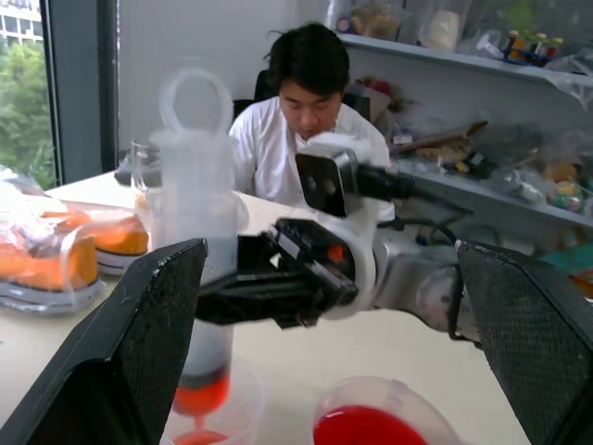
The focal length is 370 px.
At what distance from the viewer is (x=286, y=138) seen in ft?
3.202

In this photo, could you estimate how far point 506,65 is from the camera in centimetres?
124.4

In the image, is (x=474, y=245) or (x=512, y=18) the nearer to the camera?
(x=474, y=245)

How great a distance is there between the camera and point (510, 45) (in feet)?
4.093

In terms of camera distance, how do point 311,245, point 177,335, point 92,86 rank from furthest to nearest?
1. point 92,86
2. point 311,245
3. point 177,335

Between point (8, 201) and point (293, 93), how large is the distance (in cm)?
62.9

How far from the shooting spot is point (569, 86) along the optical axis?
46.05 inches

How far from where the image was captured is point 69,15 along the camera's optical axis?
0.833 meters

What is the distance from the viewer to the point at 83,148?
0.947 meters

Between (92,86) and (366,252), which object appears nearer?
(366,252)

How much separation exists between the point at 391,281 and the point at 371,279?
0.023m

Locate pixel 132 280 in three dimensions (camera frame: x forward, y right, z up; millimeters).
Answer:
(72, -32, -11)

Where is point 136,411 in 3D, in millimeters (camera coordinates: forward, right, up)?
(63, -28, -32)

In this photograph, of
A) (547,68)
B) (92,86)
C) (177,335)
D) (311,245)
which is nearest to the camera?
(177,335)

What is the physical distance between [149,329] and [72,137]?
1064 mm

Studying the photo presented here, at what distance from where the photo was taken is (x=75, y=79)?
0.881m

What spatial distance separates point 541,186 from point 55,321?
1560mm

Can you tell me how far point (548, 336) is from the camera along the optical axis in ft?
0.212

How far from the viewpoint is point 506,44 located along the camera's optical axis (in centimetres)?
126.9

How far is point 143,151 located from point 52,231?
231 millimetres

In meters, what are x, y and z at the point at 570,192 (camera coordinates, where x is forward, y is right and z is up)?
(1.333, 1.013, 0.125)

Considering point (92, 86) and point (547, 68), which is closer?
point (92, 86)
